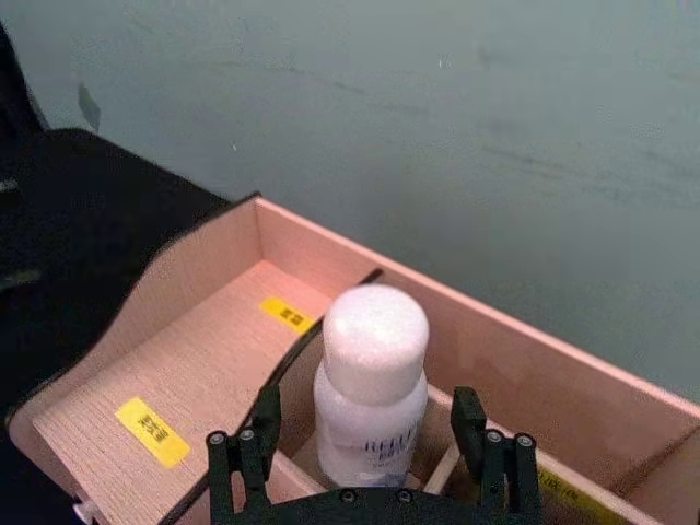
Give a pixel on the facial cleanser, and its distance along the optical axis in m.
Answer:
[371, 383], 0.137 m

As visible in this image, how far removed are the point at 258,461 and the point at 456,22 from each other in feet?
0.900

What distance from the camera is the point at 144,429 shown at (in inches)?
8.83

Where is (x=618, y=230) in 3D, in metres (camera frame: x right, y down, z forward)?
(0.178, -0.021, 0.280)

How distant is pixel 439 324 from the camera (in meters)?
0.243

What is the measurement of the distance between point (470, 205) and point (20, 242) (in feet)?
1.586

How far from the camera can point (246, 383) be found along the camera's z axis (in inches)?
9.70

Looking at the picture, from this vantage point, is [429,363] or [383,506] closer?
[383,506]

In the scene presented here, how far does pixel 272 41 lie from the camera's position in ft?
1.215

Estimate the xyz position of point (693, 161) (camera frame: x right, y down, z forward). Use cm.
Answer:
(19.2, -5.6, 23.6)

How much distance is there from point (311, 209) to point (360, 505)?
383mm

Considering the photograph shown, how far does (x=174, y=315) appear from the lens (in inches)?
11.02

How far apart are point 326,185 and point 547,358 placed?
10.96 inches

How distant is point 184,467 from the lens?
0.210 metres

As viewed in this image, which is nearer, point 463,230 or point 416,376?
point 416,376

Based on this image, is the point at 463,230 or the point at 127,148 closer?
the point at 463,230

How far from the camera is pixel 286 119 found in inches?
16.22

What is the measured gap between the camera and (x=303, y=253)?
291 mm
